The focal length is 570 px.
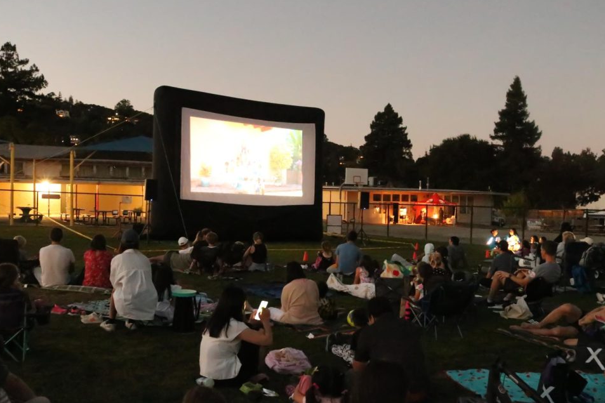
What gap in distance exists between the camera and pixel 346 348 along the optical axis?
621 cm

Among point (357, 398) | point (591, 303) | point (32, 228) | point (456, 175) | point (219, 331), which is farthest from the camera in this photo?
point (456, 175)

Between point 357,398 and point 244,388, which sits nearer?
point 357,398

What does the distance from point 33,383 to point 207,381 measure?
5.28ft

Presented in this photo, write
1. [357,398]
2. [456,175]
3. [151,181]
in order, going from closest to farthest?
[357,398] → [151,181] → [456,175]

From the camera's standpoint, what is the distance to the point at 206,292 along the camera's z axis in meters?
9.95

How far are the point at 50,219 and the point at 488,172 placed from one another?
162 ft

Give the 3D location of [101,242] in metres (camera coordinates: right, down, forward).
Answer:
(-3.17, 0.64, 9.02)

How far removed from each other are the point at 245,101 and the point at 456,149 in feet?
161

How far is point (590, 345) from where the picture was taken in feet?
19.3

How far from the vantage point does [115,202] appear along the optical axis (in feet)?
112

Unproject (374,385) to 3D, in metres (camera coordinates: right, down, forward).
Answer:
(0.25, 0.65, 1.99)

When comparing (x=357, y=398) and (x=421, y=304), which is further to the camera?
(x=421, y=304)

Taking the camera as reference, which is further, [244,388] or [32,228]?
[32,228]

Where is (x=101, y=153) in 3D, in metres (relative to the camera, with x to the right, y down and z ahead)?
(-11.80, -2.79, 33.75)

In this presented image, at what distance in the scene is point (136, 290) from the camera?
693 cm

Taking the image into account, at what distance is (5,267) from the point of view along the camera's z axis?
5652 mm

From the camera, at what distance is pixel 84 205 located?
33318 mm

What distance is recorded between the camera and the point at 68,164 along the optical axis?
34923mm

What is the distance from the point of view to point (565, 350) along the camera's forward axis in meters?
5.77

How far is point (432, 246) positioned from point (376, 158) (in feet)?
222

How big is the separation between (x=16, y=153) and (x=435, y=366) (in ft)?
87.9

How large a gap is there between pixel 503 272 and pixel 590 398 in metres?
4.41
